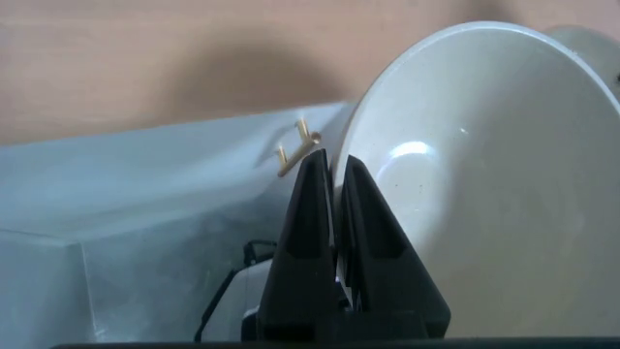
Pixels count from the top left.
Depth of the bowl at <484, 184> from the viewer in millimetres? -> Maybe 181 mm.
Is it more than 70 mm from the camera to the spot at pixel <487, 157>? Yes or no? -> Yes.
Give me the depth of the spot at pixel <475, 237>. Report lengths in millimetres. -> Depth: 181 mm.
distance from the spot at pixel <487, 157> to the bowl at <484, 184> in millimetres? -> They're about 16 mm apart.
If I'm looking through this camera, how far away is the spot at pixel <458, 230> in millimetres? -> I'd estimate 184 mm.
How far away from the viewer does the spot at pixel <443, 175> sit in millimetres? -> The depth is 183 mm.
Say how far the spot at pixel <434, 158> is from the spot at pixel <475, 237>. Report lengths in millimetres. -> Straight line: 52 mm.
